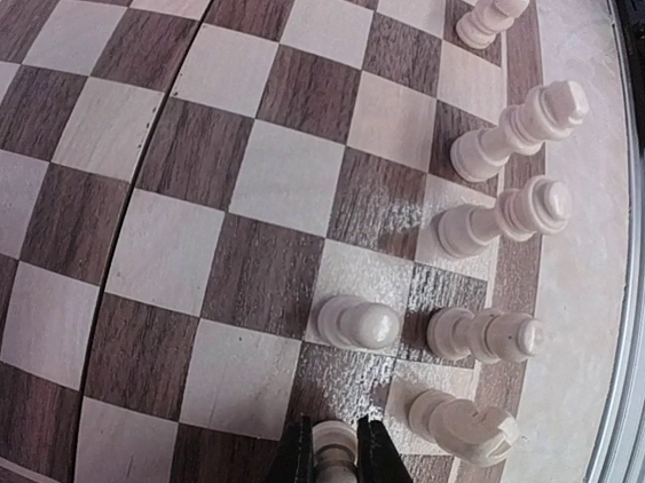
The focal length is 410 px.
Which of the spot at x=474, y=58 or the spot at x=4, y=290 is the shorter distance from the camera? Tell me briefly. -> The spot at x=4, y=290.
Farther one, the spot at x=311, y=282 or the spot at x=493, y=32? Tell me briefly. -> I think the spot at x=493, y=32.
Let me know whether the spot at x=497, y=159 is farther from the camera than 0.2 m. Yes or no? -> no
